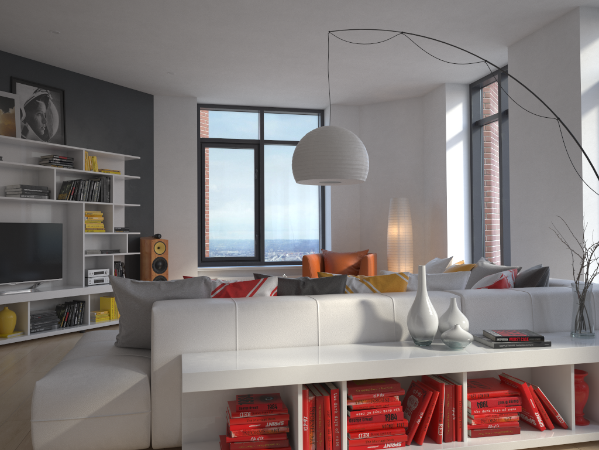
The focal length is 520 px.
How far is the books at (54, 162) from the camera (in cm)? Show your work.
Endpoints: (38, 161), (73, 163)
True size ≈ 38.8 cm
Size in pixels = √((73 − 38)² + (163 − 161)²) = 35 px
Depth = focal length × true size / size in pixels = 520 × 38.8 / 35 = 576.5 cm
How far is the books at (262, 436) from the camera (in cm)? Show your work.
Endpoints: (226, 434), (286, 434)
True size ≈ 27.5 cm
Size in pixels = 286 − 226 = 60 px
Depth = focal length × true size / size in pixels = 520 × 27.5 / 60 = 238.3 cm
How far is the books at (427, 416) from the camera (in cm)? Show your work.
Endpoints: (425, 383), (421, 444)
True size ≈ 29.4 cm
Size in pixels = √((425 − 421)² + (444 − 383)²) = 61 px
Depth = focal length × true size / size in pixels = 520 × 29.4 / 61 = 250.6 cm
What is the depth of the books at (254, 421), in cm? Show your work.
Endpoints: (227, 421), (289, 420)
True size ≈ 28.6 cm
Size in pixels = √((289 − 227)² + (421 − 420)²) = 62 px
Depth = focal length × true size / size in pixels = 520 × 28.6 / 62 = 239.9 cm
